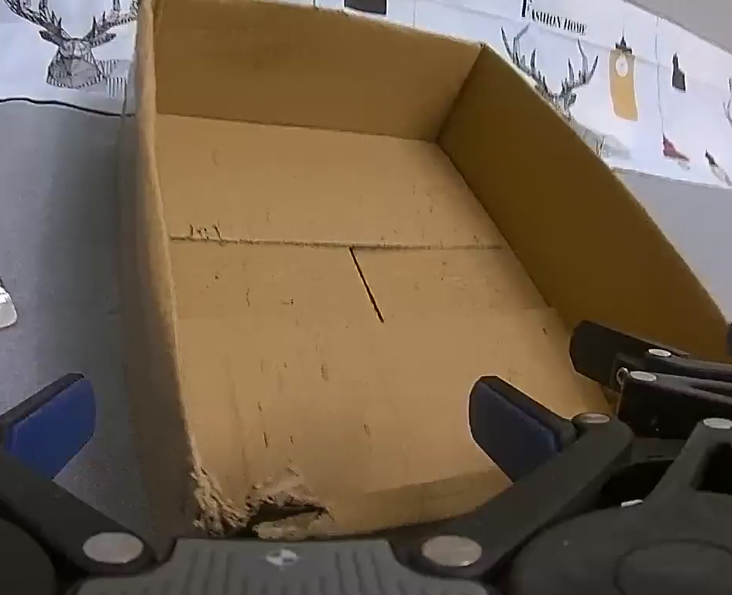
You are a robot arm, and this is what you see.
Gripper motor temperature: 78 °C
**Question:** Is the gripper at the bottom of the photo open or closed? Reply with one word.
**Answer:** Open

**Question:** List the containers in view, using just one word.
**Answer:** Box

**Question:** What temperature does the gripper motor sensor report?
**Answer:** The gripper motor sensor reports 78 °C.

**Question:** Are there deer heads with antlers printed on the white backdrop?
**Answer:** Yes, there are.

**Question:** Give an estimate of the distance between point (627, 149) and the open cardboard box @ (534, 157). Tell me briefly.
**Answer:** Point (627, 149) and the open cardboard box @ (534, 157) are 447mm apart.

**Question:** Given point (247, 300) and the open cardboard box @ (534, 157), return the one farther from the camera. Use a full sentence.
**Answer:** Measured from the camera, the farther of point (247, 300) and the open cardboard box @ (534, 157) is the open cardboard box @ (534, 157).

